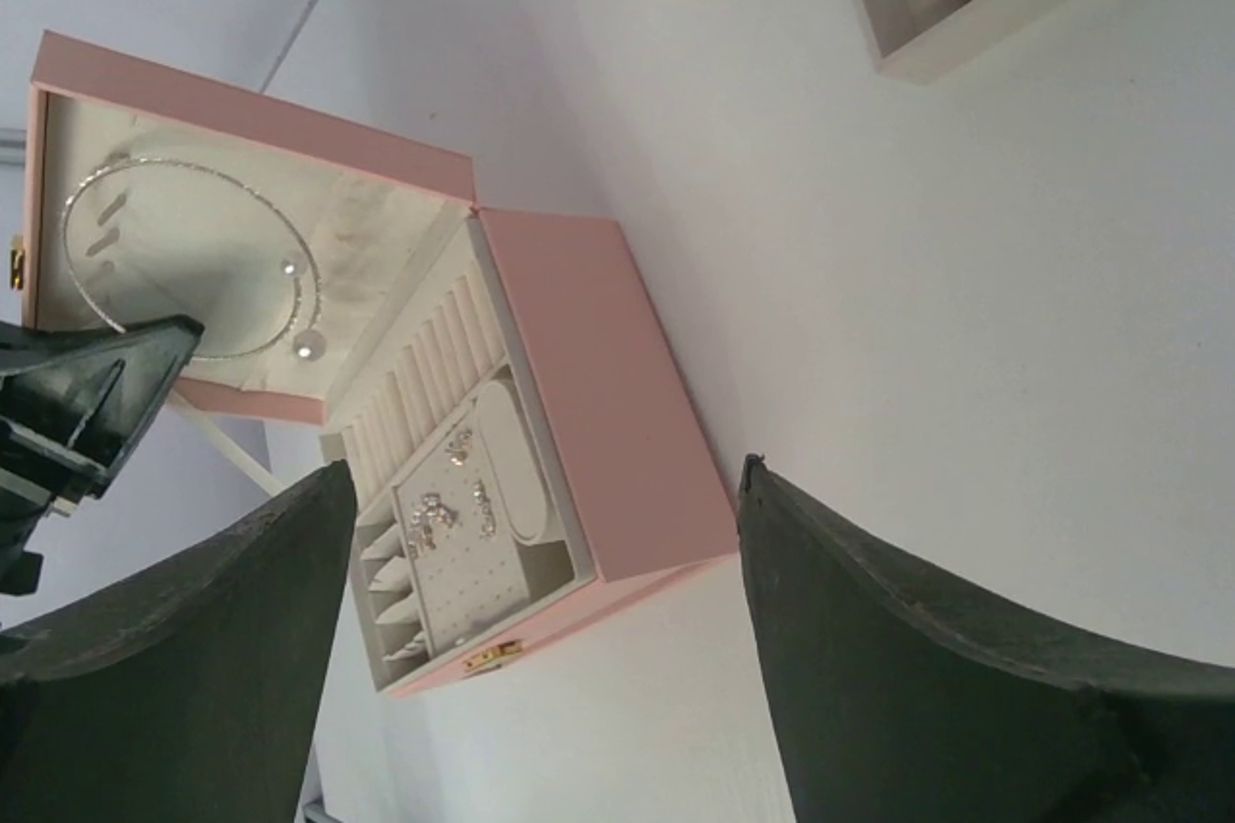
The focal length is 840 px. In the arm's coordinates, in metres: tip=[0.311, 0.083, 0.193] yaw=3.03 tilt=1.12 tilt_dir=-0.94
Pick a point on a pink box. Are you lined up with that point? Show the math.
Pink box: at (492, 394)
Spot straight below the gripper: (1028, 383)
Offset right in the image ~ -0.177 m
Offset up in the image ~ -0.021 m
Image right, in the arm's axes = (cos(yaw), sin(yaw)) = (cos(3.03), sin(3.03)) = (-0.994, 0.111)
Image up, in the arm's axes = (-sin(yaw), cos(yaw)) = (-0.111, -0.994)
Move = offset right * image right + offset up * image up = -0.177 * (-0.994, 0.111) + (-0.021) * (-0.111, -0.994) = (0.178, 0.001) m
New position = tip + move = (0.311, 0.083) + (0.178, 0.001) = (0.489, 0.084) m
Distance to move = sqrt(0.178**2 + 0.001**2) = 0.178 m
Lined up (within 0.02 m)? 0.178 >= 0.02, so no
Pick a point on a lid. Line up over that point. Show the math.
Lid: at (252, 210)
Spot straight below the gripper: (1028, 383)
Offset right in the image ~ -0.273 m
Offset up in the image ~ 0.057 m
Image right, in the arm's axes = (cos(yaw), sin(yaw)) = (cos(3.03), sin(3.03)) = (-0.994, 0.111)
Image up, in the arm's axes = (-sin(yaw), cos(yaw)) = (-0.111, -0.994)
Move = offset right * image right + offset up * image up = -0.273 * (-0.994, 0.111) + 0.057 * (-0.111, -0.994) = (0.265, -0.087) m
New position = tip + move = (0.311, 0.083) + (0.265, -0.087) = (0.576, -0.004) m
Distance to move = sqrt(0.265**2 + (-0.087)**2) = 0.279 m
Lined up before moving (within 0.02 m)? 0.279 >= 0.02, so no
